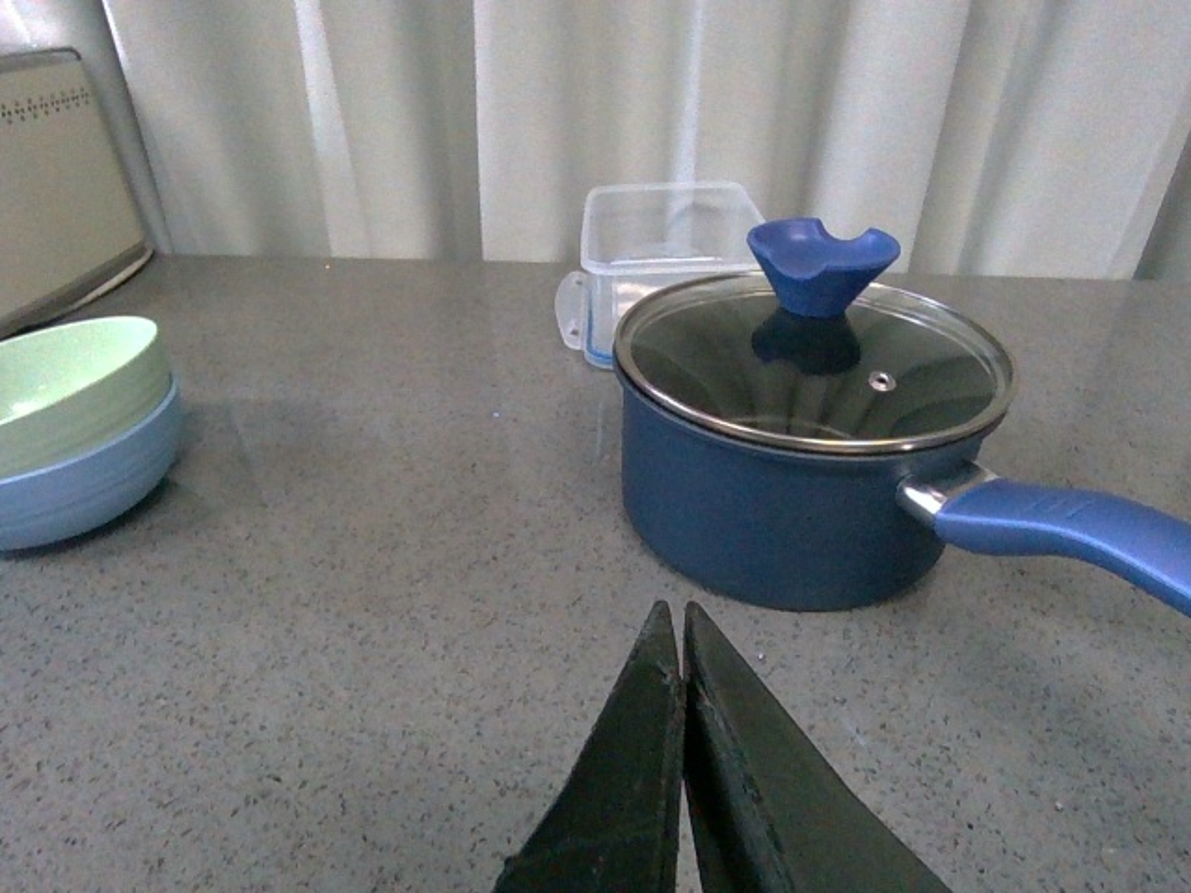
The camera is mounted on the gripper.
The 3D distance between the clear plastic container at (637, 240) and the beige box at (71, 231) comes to 47 cm.
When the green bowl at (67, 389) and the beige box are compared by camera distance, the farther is the beige box.
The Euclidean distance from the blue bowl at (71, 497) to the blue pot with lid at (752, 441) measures 29 cm.
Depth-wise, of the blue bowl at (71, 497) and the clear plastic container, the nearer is the blue bowl.
